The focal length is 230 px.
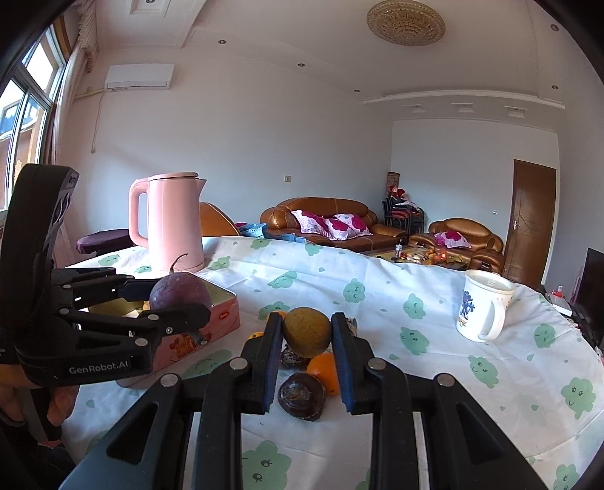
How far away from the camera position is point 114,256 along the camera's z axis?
46.4cm

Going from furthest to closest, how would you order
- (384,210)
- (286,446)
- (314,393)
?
1. (384,210)
2. (314,393)
3. (286,446)

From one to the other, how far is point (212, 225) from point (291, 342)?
1.437 metres

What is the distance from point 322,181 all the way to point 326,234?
3.823ft

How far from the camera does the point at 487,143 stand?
2.705 metres

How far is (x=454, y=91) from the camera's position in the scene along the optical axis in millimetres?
2255

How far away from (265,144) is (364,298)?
2805 millimetres

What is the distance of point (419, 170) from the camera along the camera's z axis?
3843mm

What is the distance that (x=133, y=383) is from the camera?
0.557 feet

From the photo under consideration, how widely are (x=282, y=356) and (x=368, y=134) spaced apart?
4439mm

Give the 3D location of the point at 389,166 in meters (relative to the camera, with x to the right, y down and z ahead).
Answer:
(1.754, -1.943, 4.331)

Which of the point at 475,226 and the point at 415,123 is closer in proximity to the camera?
the point at 475,226

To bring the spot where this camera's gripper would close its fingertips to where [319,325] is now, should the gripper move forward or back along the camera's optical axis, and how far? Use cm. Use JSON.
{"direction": "back", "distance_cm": 2.1}

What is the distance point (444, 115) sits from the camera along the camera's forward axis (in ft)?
10.101

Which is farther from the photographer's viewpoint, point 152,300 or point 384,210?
point 384,210

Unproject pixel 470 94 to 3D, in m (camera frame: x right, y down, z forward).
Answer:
(2.455, -2.445, 2.086)

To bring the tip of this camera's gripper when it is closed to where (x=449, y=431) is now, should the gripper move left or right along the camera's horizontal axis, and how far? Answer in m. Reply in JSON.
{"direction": "right", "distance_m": 0.039}

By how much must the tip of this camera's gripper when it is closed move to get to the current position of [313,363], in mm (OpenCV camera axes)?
(8, 66, 84)

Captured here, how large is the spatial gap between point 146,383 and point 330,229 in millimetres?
2659

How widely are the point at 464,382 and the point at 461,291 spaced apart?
0.754 ft

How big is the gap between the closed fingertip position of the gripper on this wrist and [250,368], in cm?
5.7

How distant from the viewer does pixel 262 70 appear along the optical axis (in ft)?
7.508

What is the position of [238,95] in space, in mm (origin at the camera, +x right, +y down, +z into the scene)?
(-817, -2029, 2246)

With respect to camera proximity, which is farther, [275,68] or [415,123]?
[415,123]

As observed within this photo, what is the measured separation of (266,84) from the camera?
2.404 meters

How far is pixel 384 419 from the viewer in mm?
50

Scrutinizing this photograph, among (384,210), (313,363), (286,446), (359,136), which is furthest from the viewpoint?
(384,210)
